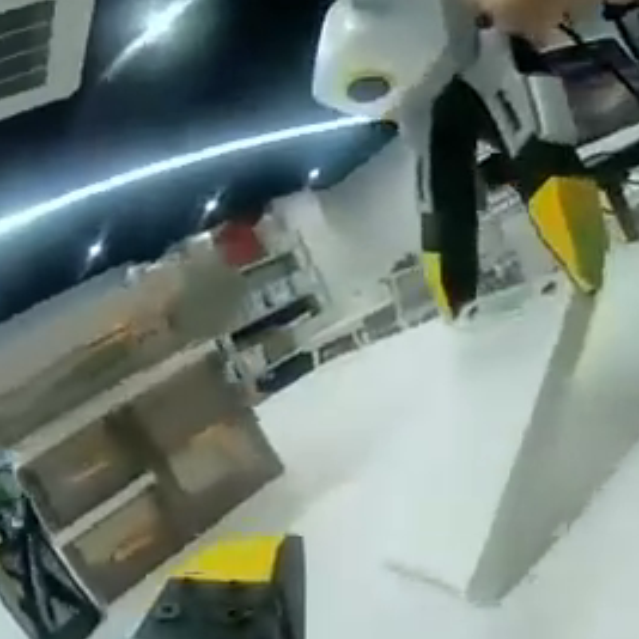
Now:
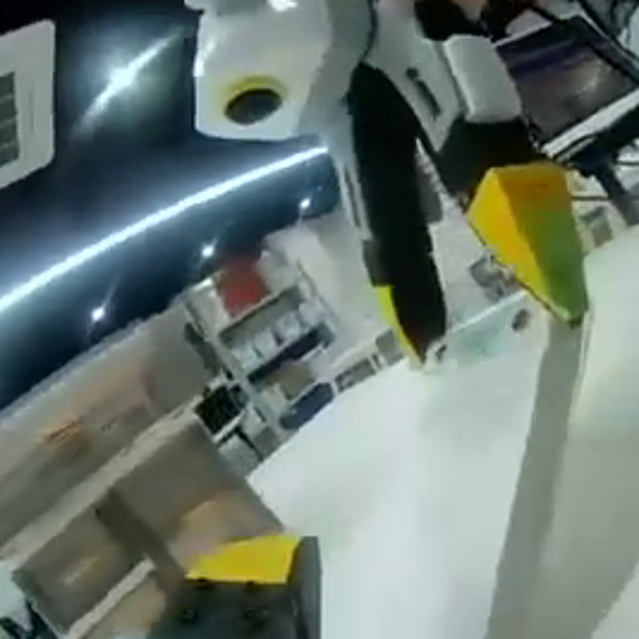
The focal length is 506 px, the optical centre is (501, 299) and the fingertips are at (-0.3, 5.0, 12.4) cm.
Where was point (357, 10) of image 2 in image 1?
[464, 33]
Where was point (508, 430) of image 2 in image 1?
[522, 383]
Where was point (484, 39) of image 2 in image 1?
[554, 77]
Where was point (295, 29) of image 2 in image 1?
[414, 38]
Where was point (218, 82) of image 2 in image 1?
[345, 66]
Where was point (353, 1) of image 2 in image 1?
[463, 25]
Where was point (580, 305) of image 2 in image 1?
[597, 288]
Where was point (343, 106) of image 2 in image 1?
[431, 104]
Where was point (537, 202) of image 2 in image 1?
[581, 209]
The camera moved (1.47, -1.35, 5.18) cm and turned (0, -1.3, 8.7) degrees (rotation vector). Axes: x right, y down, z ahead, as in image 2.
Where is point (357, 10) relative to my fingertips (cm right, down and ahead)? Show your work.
Same point in image 1: (464, 33)
Lens distortion: too large to triangulate
Estimated depth ≈ 15.8 cm
Right of the camera ≈ -5.3 cm
Down from the camera ≈ -10.6 cm
From the fingertips = (right, down, depth) - fingertips = (-5.3, -10.6, 15.8) - (-0.3, 5.0, 12.4) = (-5.0, -15.6, 3.4) cm
Between the fingers? no
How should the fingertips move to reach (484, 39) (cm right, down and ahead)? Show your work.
Same point in image 1: (554, 77)
Lens distortion: too large to triangulate
Estimated depth ≈ 14.8 cm
Right of the camera ≈ -0.5 cm
Down from the camera ≈ -8.4 cm
From the fingertips = (right, down, depth) - fingertips = (-0.5, -8.4, 14.8) - (-0.3, 5.0, 12.4) = (-0.2, -13.4, 2.4) cm
Between the fingers? no
